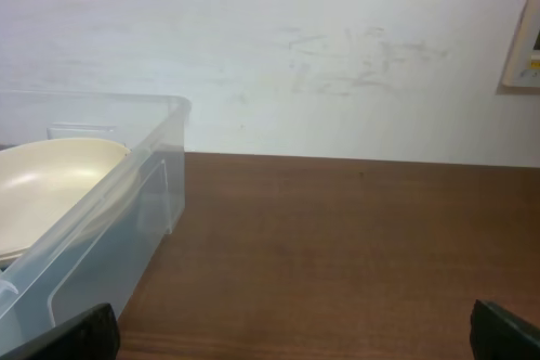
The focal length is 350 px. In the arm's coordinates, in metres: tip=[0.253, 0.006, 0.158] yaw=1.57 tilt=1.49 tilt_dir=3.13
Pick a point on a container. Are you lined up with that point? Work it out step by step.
Container: pixel (78, 271)
Spot straight below the gripper: below the image
Gap right in the image ≈ -0.128 m
Gap up in the image ≈ 0.102 m
Image right, in the arm's axes = (cos(yaw), sin(yaw)) = (cos(1.57), sin(1.57)) = (0.001, 1.000)
Image up, in the arm's axes = (-sin(yaw), cos(yaw)) = (-1.000, 0.001)
Move = gap right × image right + gap up × image up = -0.128 × (0.001, 1.000) + 0.102 × (-1.000, 0.001) = (-0.102, -0.128) m
New position = tip + move = (0.253, 0.006) + (-0.102, -0.128) = (0.151, -0.122) m
Length of the move = √((-0.102)² + (-0.128)²) = 0.164 m
Lined up (within 0.02 m)? 0.164 ≥ 0.02, so no
